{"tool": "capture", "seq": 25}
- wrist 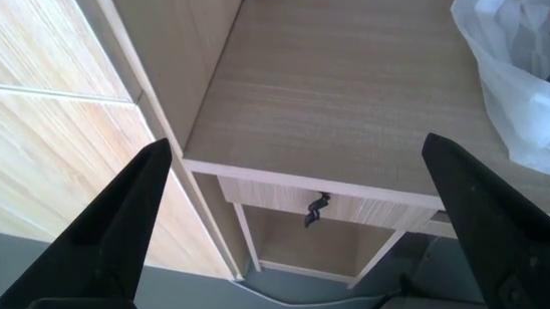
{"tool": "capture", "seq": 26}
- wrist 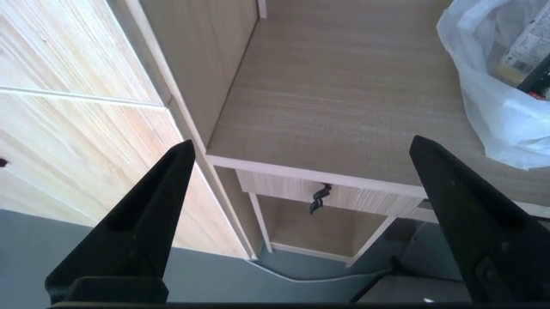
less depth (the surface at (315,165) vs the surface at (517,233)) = the surface at (517,233)
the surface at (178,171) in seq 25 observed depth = 382 mm
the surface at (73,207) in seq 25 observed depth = 537 mm
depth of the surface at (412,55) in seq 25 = 452 mm
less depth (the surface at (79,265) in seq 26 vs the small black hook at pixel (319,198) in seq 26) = the surface at (79,265) in seq 26
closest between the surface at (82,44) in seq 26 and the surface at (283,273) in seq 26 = the surface at (82,44) in seq 26
